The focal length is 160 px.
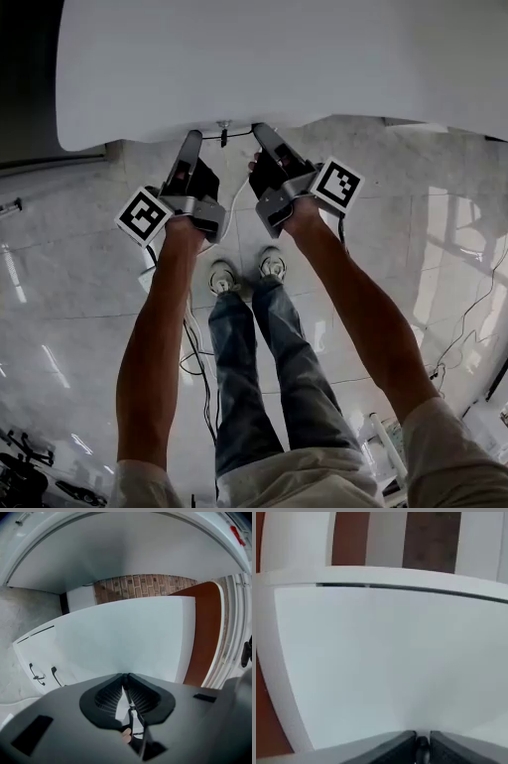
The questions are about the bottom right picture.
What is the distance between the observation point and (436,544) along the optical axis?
548mm

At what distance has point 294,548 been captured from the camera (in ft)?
0.426

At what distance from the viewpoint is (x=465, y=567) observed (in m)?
0.456

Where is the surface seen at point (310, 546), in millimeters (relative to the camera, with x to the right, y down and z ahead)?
(-64, -77, 132)

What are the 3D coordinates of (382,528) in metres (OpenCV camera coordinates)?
(-0.017, -0.378, 0.518)

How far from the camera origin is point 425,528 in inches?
21.27

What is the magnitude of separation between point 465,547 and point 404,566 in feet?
0.754

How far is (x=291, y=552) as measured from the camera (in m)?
0.130

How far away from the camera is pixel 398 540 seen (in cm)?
52.6

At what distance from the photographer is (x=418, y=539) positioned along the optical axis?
0.555m

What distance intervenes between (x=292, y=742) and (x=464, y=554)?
3.263 feet

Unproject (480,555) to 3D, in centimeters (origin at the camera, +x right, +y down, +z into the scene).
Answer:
(30.6, -28.4, 43.6)

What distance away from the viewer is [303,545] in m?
0.131

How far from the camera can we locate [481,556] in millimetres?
437
